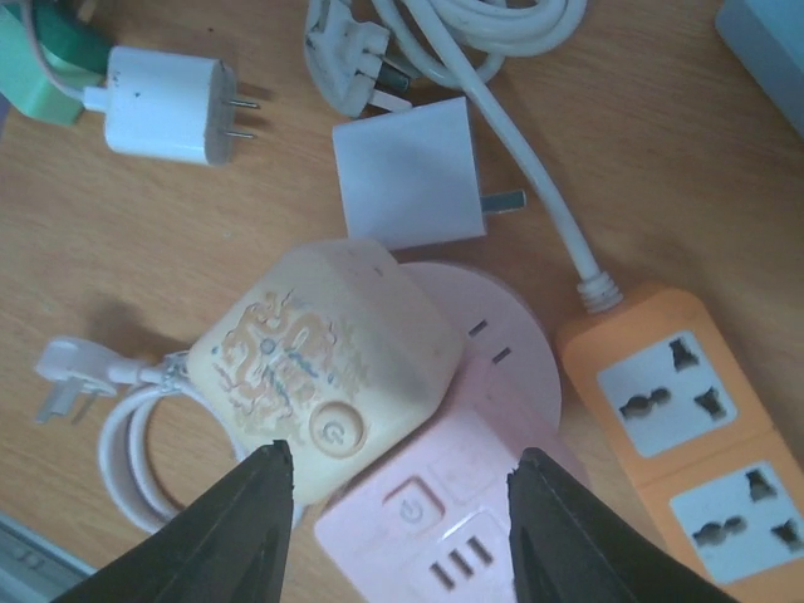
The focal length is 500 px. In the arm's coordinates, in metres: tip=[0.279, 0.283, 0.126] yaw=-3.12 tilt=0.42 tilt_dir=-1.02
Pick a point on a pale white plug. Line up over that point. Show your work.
Pale white plug: pixel (168, 106)
Where the gripper would land: (426, 425)
Offset right in the picture ≈ -0.114 m
Offset up in the picture ≈ 0.099 m
Picture right, in the arm's axes = (cos(yaw), sin(yaw)) = (cos(-3.12), sin(-3.12)) = (-1.000, -0.022)
Picture up, in the arm's axes = (-sin(yaw), cos(yaw)) = (0.022, -1.000)
Move = offset right × picture right + offset up × picture up = -0.114 × (-1.000, -0.022) + 0.099 × (0.022, -1.000) = (0.116, -0.096) m
Target = tip + move = (0.279, 0.283) + (0.116, -0.096) = (0.395, 0.187) m
Distance to move = √(0.116² + (-0.096)²) = 0.151 m
Lined up to begin with (within 0.02 m)? 0.151 ≥ 0.02, so no
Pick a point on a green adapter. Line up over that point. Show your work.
Green adapter: pixel (77, 50)
Where the gripper would land: (426, 425)
Offset right in the picture ≈ -0.163 m
Offset up in the picture ≈ 0.129 m
Picture right, in the arm's axes = (cos(yaw), sin(yaw)) = (cos(-3.12), sin(-3.12)) = (-1.000, -0.022)
Picture up, in the arm's axes = (-sin(yaw), cos(yaw)) = (0.022, -1.000)
Move = offset right × picture right + offset up × picture up = -0.163 × (-1.000, -0.022) + 0.129 × (0.022, -1.000) = (0.166, -0.125) m
Target = tip + move = (0.279, 0.283) + (0.166, -0.125) = (0.445, 0.158) m
Distance to move = √(0.166² + (-0.125)²) = 0.208 m
Lined up to begin with (within 0.02 m)? 0.208 ≥ 0.02, so no
